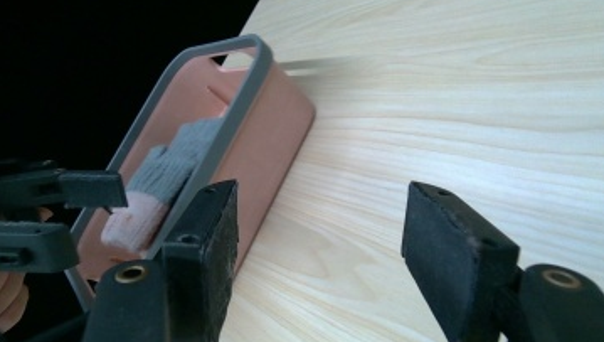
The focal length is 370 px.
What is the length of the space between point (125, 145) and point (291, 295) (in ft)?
0.882

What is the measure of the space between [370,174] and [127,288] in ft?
0.784

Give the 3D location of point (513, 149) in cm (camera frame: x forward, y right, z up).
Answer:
(22.5, 12.7, 1.3)

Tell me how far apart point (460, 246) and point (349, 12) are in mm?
382

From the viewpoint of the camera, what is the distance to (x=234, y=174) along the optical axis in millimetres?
296

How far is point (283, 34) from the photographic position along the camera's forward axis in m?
0.477

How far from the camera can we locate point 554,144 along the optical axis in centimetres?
21.2

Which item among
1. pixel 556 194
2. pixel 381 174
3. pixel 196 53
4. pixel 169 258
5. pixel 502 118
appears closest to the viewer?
pixel 169 258

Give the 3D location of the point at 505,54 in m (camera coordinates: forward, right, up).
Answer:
(0.258, 0.139, 0.080)

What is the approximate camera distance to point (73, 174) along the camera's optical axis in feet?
0.727

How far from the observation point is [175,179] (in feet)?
1.076

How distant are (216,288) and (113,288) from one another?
0.021 meters

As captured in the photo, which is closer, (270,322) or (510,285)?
(510,285)

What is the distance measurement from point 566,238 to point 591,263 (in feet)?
0.050

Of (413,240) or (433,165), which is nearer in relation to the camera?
(413,240)

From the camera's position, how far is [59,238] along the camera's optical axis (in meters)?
0.165

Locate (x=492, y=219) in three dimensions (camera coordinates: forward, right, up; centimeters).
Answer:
(21.3, 10.9, -2.8)

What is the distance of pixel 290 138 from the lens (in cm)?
33.5

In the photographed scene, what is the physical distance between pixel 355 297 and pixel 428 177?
94 millimetres

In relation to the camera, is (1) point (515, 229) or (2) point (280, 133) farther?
(2) point (280, 133)

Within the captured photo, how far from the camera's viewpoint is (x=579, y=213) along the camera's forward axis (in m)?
0.189

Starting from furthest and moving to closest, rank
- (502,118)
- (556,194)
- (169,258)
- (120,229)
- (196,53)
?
1. (196,53)
2. (120,229)
3. (502,118)
4. (556,194)
5. (169,258)

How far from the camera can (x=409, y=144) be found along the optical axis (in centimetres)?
27.5
